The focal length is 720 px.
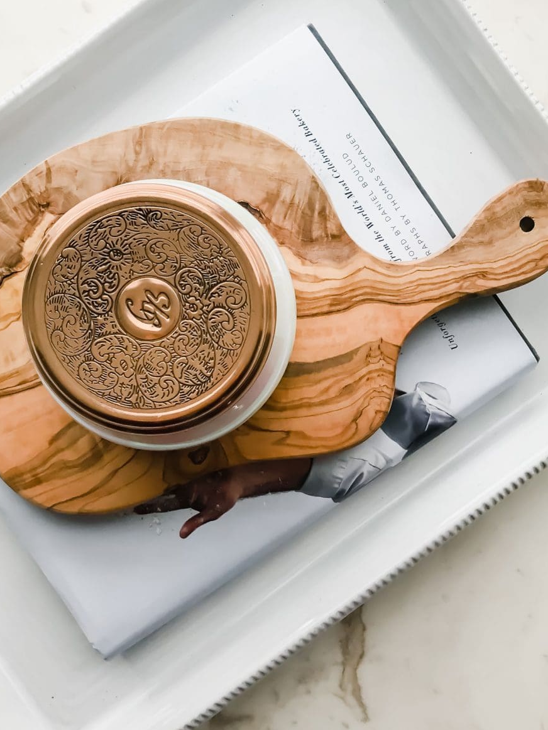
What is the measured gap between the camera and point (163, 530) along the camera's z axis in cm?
50

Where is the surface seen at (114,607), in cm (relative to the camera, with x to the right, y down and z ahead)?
(-11, 17, 49)

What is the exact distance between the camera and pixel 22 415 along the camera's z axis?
47cm

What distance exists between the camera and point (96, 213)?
41 cm

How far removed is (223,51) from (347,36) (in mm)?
95

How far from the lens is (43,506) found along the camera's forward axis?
1.55ft

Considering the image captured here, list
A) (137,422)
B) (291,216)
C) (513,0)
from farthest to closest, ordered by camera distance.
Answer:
1. (513,0)
2. (291,216)
3. (137,422)

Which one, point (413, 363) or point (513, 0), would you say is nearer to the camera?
point (413, 363)

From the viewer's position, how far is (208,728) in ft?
1.89

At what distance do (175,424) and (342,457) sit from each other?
0.14m

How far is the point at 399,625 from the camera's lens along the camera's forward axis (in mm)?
576

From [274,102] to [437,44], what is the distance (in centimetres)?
13

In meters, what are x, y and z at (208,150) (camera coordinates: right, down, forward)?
(-0.04, -0.14, 0.48)

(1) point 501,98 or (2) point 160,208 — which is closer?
(2) point 160,208

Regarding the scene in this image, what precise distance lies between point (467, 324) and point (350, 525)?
0.55 ft

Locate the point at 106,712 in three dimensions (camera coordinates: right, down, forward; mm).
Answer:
(-123, 255, 520)

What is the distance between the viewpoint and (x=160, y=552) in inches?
19.5

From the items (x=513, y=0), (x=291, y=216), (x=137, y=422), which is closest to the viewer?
(x=137, y=422)

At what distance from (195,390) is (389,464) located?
0.17 metres

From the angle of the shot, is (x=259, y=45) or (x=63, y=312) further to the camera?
(x=259, y=45)

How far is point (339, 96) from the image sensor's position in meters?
0.53

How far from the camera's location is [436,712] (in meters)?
0.58

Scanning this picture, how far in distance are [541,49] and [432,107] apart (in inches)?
5.1
